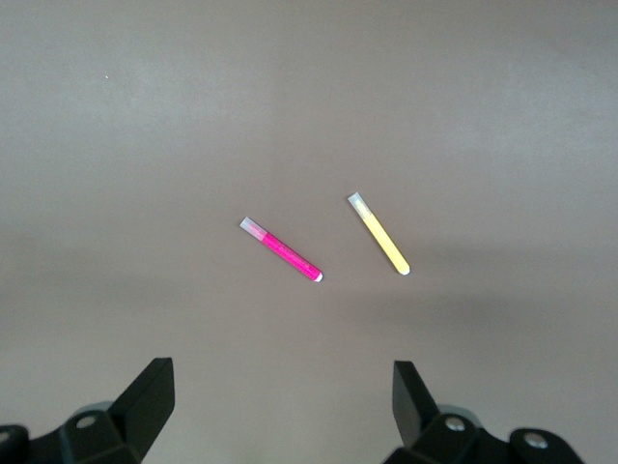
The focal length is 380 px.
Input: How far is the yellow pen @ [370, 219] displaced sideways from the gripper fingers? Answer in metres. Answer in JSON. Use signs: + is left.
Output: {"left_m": -0.093}
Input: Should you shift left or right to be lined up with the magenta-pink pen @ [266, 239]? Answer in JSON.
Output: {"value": "left"}
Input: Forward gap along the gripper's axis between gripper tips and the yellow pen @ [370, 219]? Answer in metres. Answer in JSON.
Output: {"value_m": 0.342}
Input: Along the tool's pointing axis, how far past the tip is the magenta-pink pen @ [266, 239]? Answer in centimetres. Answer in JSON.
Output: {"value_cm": 34.6}
